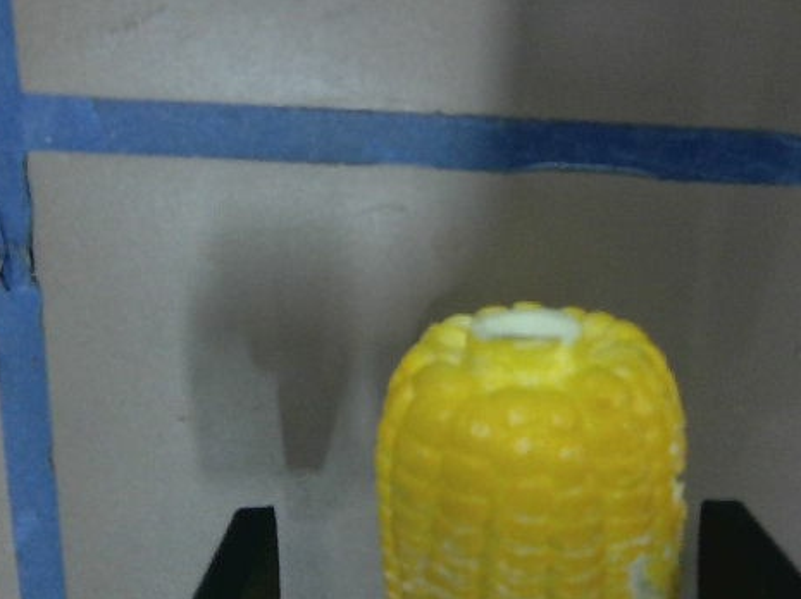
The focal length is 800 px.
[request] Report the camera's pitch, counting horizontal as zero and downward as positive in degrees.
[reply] approx. 69°
